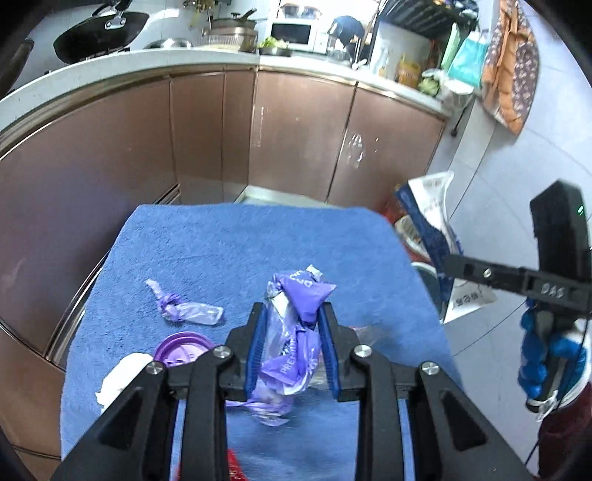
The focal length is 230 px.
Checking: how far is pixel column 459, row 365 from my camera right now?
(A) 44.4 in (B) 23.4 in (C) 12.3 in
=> B
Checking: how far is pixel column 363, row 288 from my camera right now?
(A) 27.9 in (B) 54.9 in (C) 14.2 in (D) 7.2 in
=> C
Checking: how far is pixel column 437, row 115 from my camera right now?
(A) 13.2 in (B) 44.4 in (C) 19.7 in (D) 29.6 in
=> D
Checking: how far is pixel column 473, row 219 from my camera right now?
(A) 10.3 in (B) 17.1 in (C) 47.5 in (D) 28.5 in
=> D
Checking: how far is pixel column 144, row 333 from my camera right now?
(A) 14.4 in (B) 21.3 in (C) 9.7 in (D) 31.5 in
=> C
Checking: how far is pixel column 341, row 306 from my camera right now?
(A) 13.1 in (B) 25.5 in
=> A
